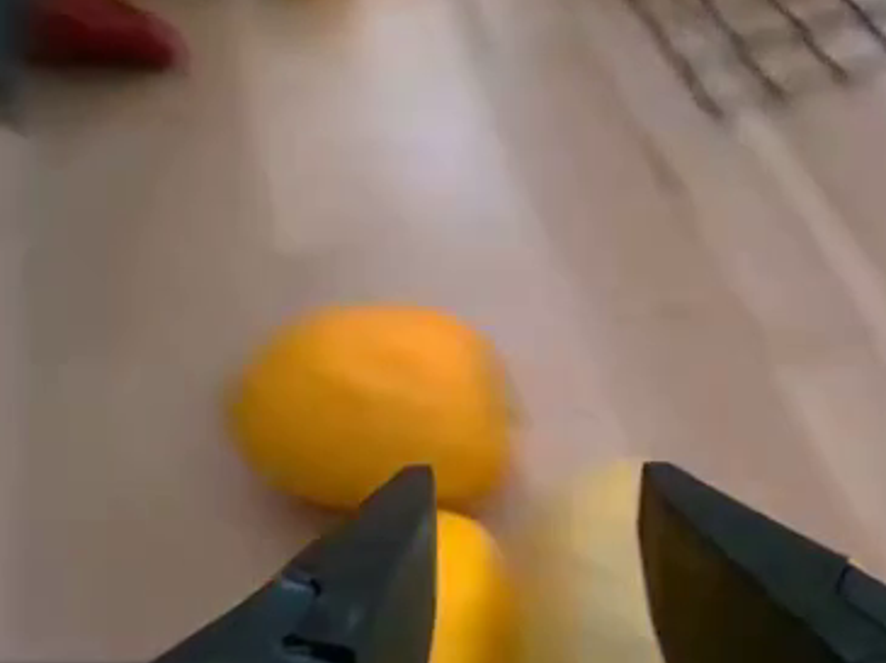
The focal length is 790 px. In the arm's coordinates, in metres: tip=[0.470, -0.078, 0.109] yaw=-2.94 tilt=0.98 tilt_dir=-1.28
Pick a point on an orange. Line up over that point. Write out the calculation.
Orange: at (372, 399)
Going straight down, the gripper lands at: (548, 639)
Offset right in the picture: about -0.038 m
Offset up in the picture: about 0.057 m
Picture right, in the arm's axes = (cos(yaw), sin(yaw)) = (cos(-2.94), sin(-2.94)) = (-0.980, -0.200)
Picture up, in the arm's axes = (-sin(yaw), cos(yaw)) = (0.200, -0.980)
Move = offset right * picture right + offset up * picture up = -0.038 * (-0.980, -0.200) + 0.057 * (0.200, -0.980) = (0.049, -0.048) m
New position = tip + move = (0.470, -0.078) + (0.049, -0.048) = (0.519, -0.126) m
Distance to move = sqrt(0.049^2 + (-0.048)^2) = 0.069 m
Lined up before moving (within 0.02 m)? 0.069 >= 0.02, so no
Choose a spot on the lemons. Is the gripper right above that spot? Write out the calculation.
Lemons: at (591, 642)
Going straight down, the gripper lands at: (548, 639)
Offset right in the picture: about 0.008 m
Offset up in the picture: about -0.002 m
Picture right, in the arm's axes = (cos(yaw), sin(yaw)) = (cos(-2.94), sin(-2.94)) = (-0.980, -0.200)
Picture up, in the arm's axes = (-sin(yaw), cos(yaw)) = (0.200, -0.980)
Move = offset right * picture right + offset up * picture up = 0.008 * (-0.980, -0.200) + (-0.002) * (0.200, -0.980) = (-0.008, 0.000) m
New position = tip + move = (0.470, -0.078) + (-0.008, 0.000) = (0.462, -0.078) m
Distance to move = sqrt((-0.008)^2 + 0.000^2) = 0.008 m
Lined up (within 0.02 m)? 0.008 < 0.02, so yes
